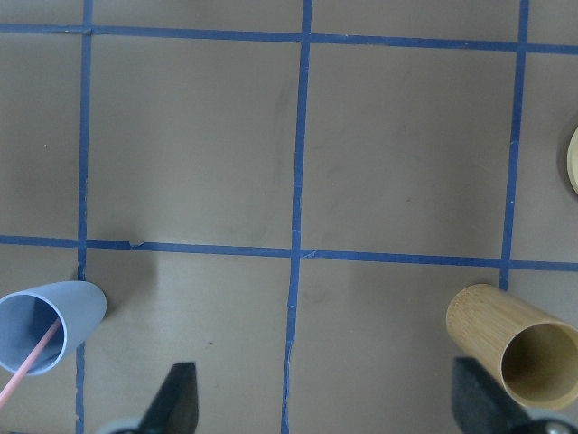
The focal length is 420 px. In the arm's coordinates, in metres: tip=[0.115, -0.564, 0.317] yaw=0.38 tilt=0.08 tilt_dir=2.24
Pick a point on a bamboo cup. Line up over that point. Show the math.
Bamboo cup: at (526, 347)
Where the gripper would land: (309, 264)
Gap right in the image: about 0.226 m
Gap up in the image: about -0.087 m
Image right, in the arm's axes = (cos(yaw), sin(yaw)) = (cos(0.38), sin(0.38)) = (0.929, 0.371)
Image up, in the arm's axes = (-sin(yaw), cos(yaw)) = (-0.371, 0.929)
Move = gap right * image right + gap up * image up = 0.226 * (0.929, 0.371) + (-0.087) * (-0.371, 0.929) = (0.242, 0.003) m
Goal = tip + move = (0.115, -0.564) + (0.242, 0.003) = (0.357, -0.561) m
Length of the move = sqrt(0.242^2 + 0.003^2) = 0.242 m
Lined up before moving (within 0.02 m)? 0.242 >= 0.02, so no
